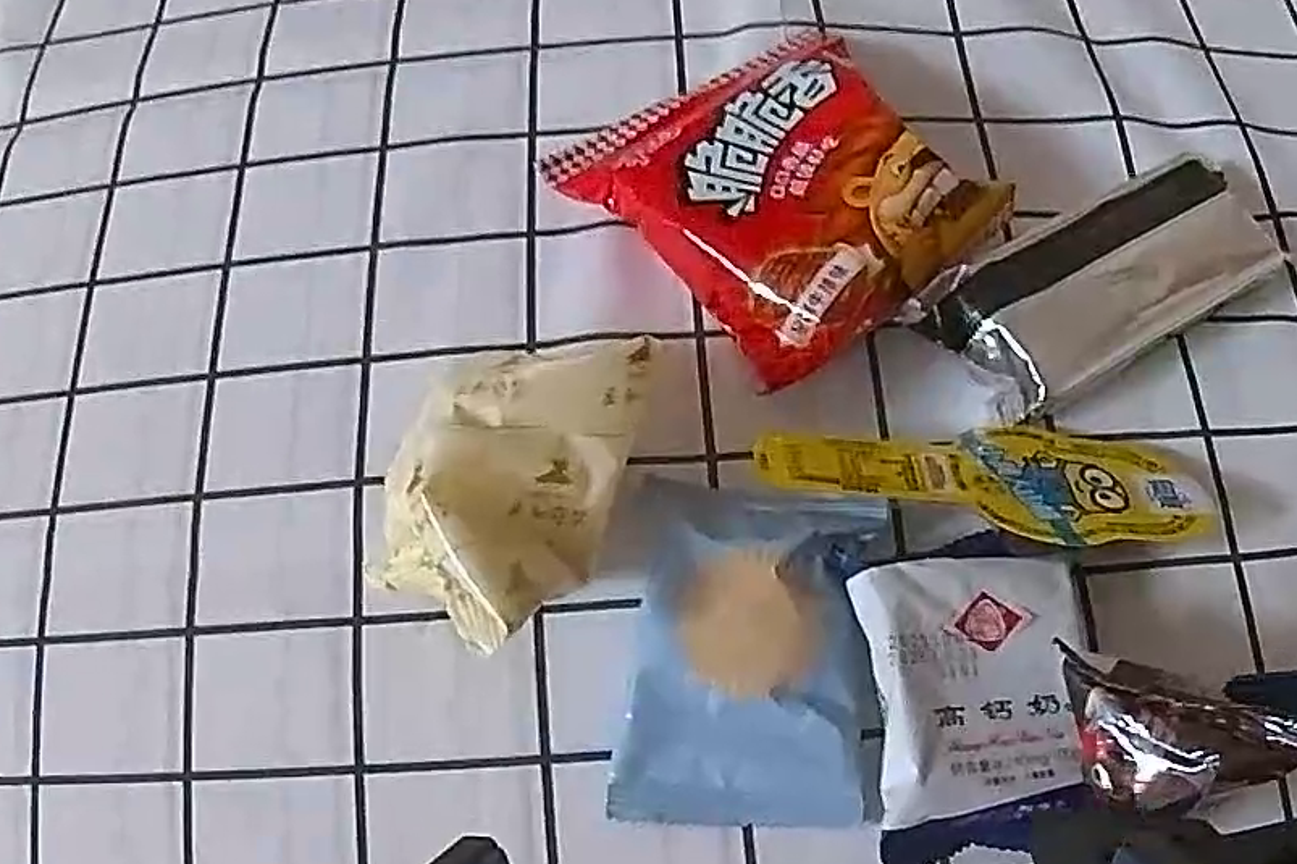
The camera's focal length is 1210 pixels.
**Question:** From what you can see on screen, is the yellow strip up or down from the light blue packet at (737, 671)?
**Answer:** Up

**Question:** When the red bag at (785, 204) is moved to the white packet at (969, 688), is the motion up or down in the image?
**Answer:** Down

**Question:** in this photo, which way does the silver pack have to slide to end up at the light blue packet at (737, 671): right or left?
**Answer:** Left

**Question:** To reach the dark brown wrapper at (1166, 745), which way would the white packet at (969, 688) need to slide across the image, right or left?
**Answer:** Right

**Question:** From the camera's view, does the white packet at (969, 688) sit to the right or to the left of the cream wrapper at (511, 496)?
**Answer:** Right

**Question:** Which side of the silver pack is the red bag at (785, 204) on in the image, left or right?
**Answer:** Left

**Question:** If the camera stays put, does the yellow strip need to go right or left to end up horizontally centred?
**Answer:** Left

